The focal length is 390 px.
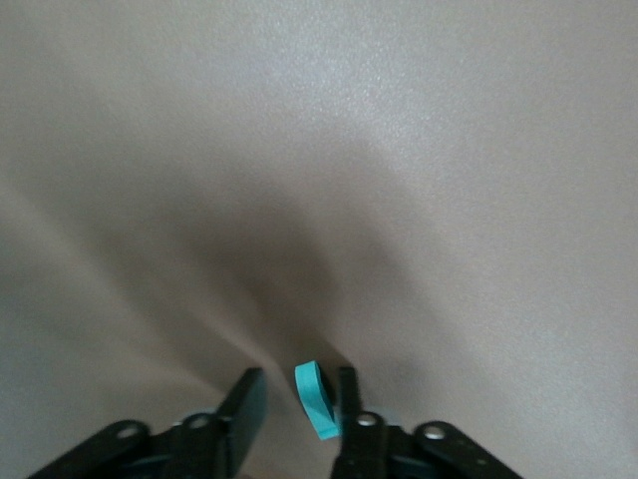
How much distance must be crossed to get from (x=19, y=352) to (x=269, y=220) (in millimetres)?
113

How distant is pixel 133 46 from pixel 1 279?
0.10 metres

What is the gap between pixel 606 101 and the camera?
135mm

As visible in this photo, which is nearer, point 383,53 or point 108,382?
point 383,53

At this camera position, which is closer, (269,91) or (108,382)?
(269,91)

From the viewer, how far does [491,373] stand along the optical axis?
160mm

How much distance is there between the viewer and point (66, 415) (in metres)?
0.16

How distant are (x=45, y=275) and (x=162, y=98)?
0.263ft

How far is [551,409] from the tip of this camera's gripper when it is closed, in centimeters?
11.0

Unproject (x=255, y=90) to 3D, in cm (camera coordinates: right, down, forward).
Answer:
(-2.2, -5.2, 13.0)

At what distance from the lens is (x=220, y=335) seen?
0.15m

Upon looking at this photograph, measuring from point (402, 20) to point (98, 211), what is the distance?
0.12 meters

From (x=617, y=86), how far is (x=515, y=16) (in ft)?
0.14

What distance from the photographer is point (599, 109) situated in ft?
0.45

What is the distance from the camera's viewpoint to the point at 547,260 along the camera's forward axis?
0.15m

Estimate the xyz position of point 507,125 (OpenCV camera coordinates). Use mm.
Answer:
(66, -42, 136)

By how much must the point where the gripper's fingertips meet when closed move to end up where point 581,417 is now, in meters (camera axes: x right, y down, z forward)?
(0.124, 0.014, 0.003)

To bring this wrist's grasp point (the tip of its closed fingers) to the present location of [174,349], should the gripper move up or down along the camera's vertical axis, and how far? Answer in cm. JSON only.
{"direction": "up", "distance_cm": 2.0}

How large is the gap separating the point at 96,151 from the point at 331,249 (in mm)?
90

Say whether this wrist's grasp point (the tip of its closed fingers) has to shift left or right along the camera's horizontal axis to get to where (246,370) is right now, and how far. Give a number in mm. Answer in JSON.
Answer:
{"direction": "left", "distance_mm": 20}

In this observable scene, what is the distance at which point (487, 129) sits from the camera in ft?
0.45

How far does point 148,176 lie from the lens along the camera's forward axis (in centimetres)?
13.6

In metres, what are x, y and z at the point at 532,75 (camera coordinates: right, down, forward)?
(0.073, -0.058, 0.132)

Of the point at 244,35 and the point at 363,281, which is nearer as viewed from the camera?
the point at 244,35

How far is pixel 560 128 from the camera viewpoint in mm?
137
